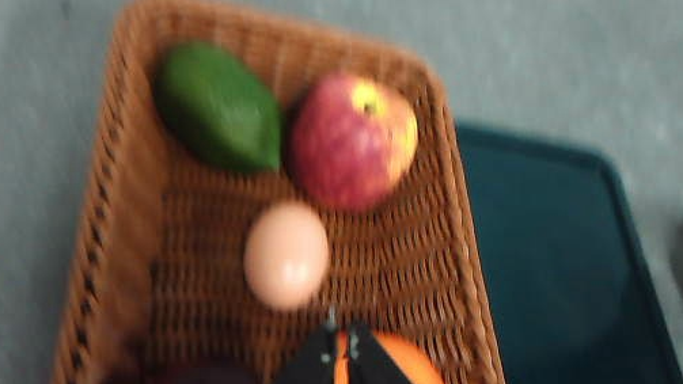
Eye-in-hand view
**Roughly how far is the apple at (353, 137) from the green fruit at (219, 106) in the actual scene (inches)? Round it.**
3 in

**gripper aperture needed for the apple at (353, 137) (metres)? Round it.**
0.07 m

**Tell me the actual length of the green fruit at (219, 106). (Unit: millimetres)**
86 mm

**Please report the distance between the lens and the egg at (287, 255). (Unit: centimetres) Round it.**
30 cm

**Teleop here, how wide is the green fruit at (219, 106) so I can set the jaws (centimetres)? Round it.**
5 cm

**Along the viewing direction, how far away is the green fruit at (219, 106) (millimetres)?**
321 mm

